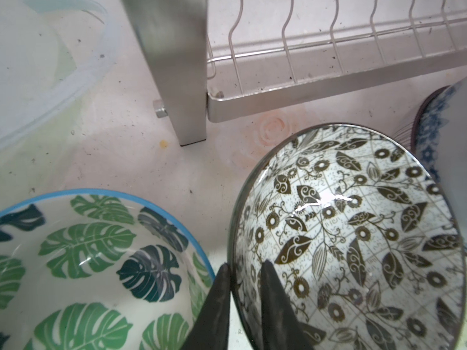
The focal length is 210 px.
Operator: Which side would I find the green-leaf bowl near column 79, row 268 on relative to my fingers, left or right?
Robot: left
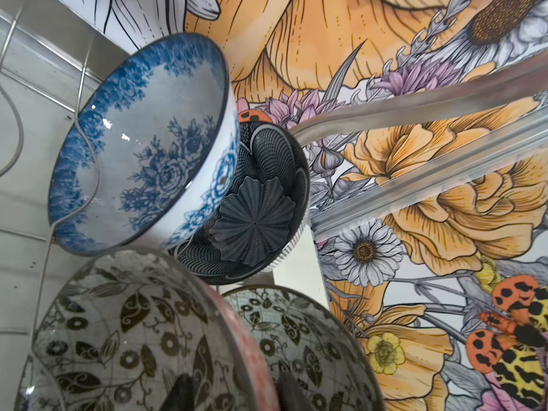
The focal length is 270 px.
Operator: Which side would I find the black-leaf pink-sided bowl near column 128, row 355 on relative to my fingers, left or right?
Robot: left
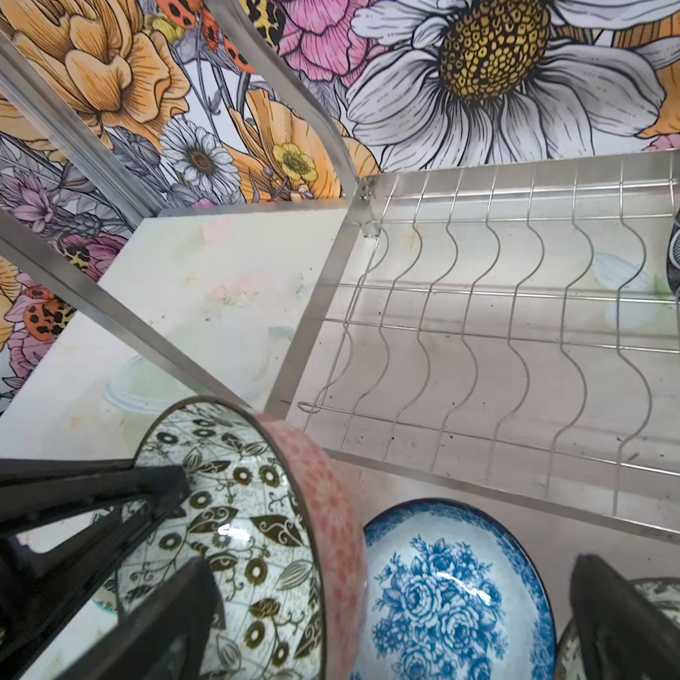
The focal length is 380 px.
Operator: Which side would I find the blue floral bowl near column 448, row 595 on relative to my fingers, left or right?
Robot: right
